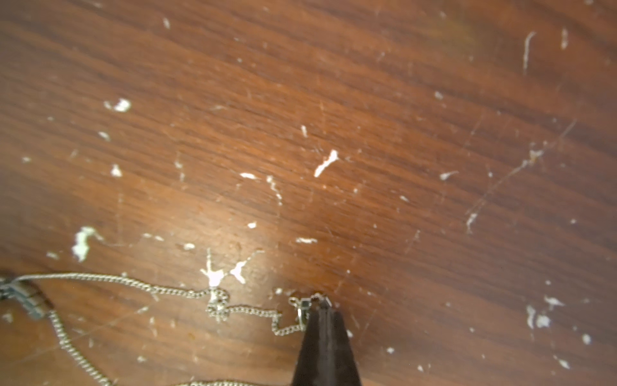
<question>Estimate the true distance between point (199, 369) and point (211, 149).</question>
<answer>Around 3.7 inches, point to point.</answer>
<question>Give the depth of point (206, 206) relative to the camera.</question>
<answer>Around 3.6 inches.</answer>
<question>i need the depth for point (199, 369)</question>
<answer>It's about 3.9 inches away.</answer>
<question>What is the depth value of point (393, 338)?</question>
<answer>Around 3.9 inches.</answer>
